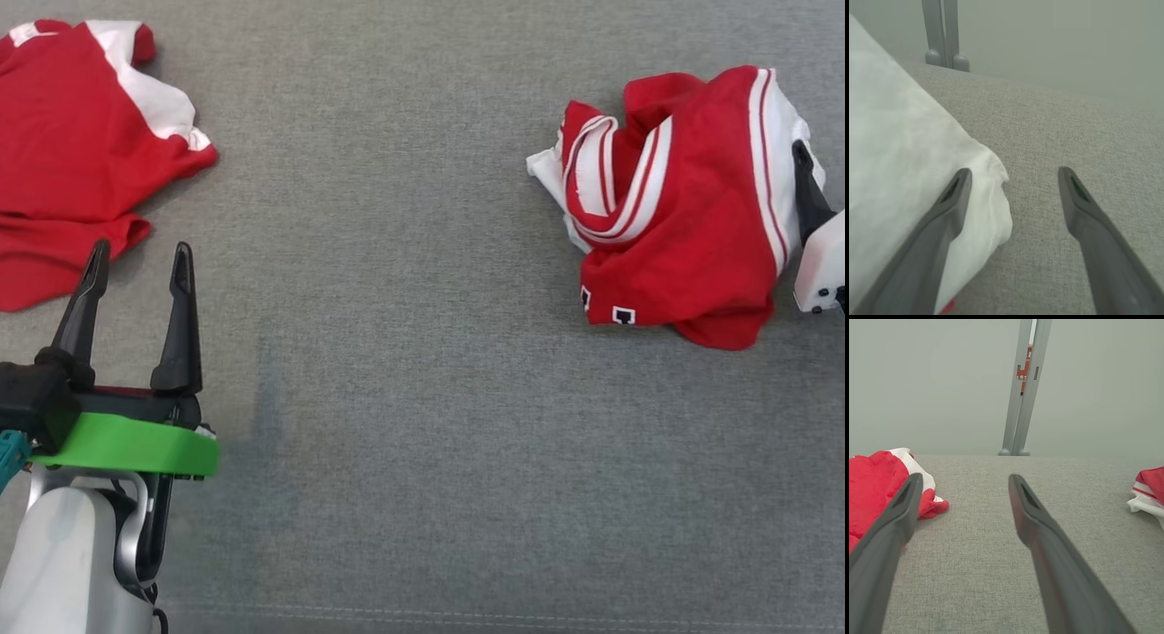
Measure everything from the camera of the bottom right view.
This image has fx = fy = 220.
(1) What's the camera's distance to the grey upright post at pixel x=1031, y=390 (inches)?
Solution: about 26 inches
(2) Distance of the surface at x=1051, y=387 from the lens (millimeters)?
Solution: about 659 millimeters
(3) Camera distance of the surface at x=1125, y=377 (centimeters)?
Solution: about 69 centimeters
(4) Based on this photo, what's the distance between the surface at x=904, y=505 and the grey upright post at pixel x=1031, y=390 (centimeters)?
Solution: about 65 centimeters
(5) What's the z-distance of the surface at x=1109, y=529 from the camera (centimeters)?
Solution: about 28 centimeters
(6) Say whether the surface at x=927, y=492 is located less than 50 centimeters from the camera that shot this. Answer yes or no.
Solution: yes
